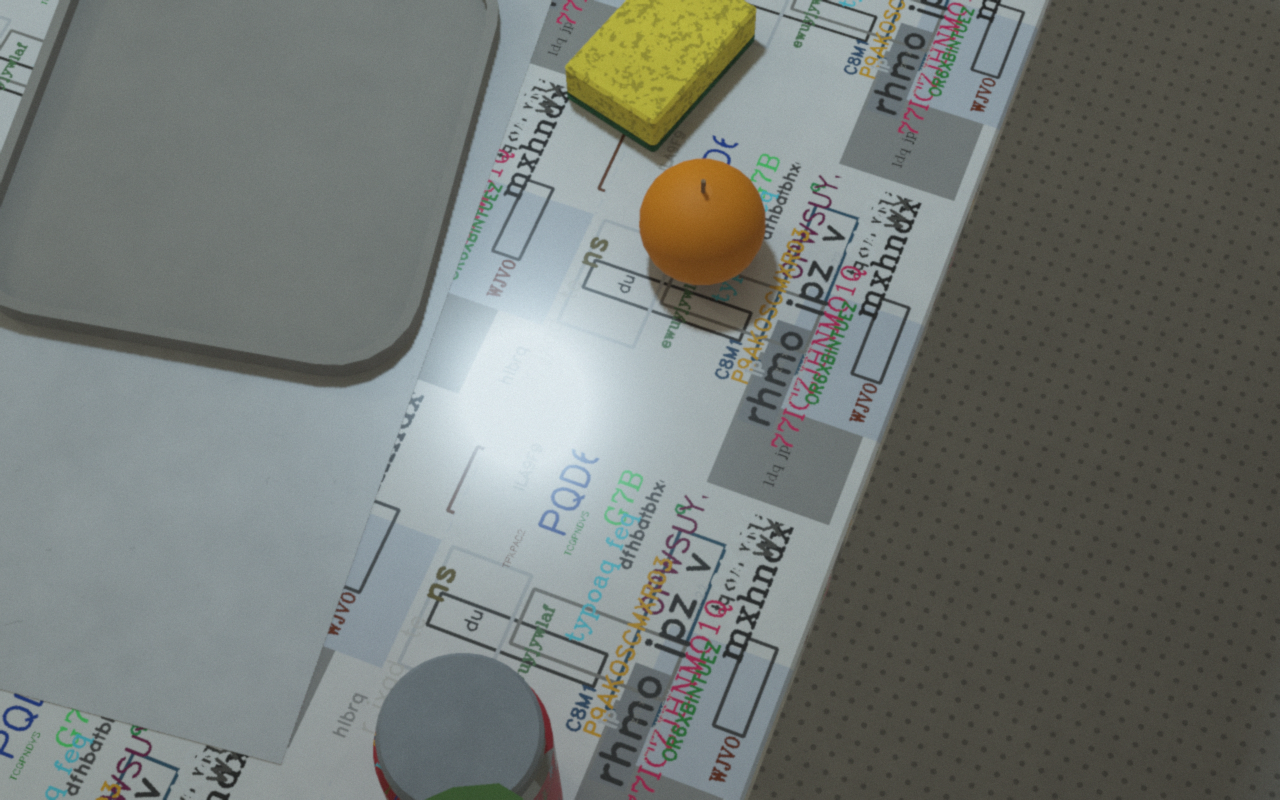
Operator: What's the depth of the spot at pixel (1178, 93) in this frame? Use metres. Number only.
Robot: 2.11
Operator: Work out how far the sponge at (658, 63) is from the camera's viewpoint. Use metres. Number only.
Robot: 1.19
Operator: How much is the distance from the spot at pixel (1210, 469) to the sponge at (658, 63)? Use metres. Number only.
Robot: 0.93
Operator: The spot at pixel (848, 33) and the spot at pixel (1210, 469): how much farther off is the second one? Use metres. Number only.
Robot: 0.70
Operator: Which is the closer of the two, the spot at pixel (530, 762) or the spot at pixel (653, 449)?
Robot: spot at pixel (530, 762)
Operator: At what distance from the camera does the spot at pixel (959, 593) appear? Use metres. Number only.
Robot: 1.89
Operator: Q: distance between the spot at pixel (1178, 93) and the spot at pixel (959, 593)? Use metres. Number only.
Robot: 0.57
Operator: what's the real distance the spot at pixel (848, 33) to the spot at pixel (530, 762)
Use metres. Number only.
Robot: 0.51
